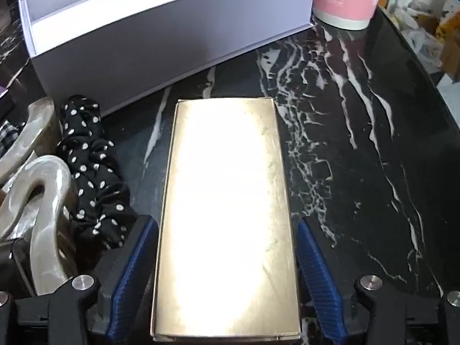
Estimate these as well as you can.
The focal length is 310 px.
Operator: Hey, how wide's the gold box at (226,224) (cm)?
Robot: roughly 4 cm
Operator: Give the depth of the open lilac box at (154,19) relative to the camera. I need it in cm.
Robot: roughly 16 cm
